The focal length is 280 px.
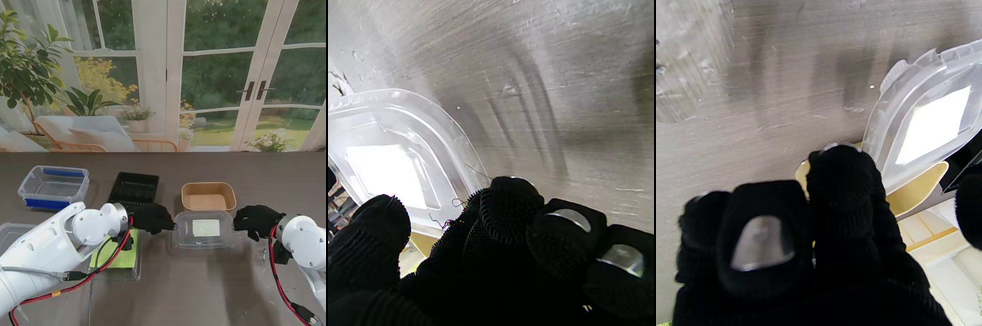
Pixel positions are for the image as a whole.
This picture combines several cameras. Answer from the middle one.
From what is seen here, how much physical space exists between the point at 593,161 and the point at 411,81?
0.472 ft

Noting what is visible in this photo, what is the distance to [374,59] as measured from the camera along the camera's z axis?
223mm

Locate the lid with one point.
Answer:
[390, 152]

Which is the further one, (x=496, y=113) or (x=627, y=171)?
(x=496, y=113)

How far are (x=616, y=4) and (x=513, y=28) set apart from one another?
4.3 cm

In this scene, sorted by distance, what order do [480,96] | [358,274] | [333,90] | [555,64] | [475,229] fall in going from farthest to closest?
[333,90]
[480,96]
[555,64]
[475,229]
[358,274]

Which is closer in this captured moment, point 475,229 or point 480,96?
point 475,229

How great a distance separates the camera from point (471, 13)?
0.444ft

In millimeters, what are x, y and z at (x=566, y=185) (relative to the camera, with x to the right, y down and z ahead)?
(46, 14, 176)

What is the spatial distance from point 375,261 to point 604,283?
6.7cm

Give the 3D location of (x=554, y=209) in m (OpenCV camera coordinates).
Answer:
(0.020, 0.015, 0.092)

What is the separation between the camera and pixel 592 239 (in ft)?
0.281

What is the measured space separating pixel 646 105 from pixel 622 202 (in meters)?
0.061

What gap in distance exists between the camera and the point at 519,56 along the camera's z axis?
135mm

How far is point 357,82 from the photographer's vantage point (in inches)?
10.86

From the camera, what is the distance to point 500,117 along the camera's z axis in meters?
0.173

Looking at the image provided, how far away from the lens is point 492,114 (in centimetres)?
17.6

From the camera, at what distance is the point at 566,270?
8.4 cm
